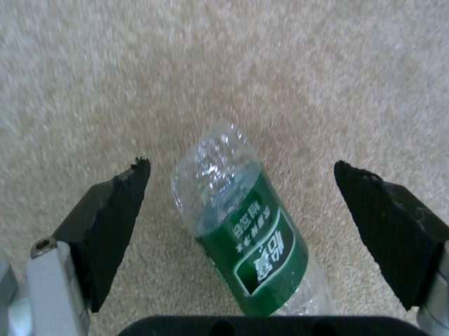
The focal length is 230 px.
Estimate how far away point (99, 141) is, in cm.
17.3
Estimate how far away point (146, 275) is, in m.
0.17
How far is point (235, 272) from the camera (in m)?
0.14
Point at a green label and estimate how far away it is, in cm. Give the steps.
Position in the image: (257, 250)
Edge pixels: (220, 272), (294, 225)
Size in pixels = √((294 − 220)² + (272 − 225)²) = 88 px
Real size ≈ 5.3 cm
Depth = focal length × real size / size in pixels = 230 × 5.3 / 88 = 13.9 cm
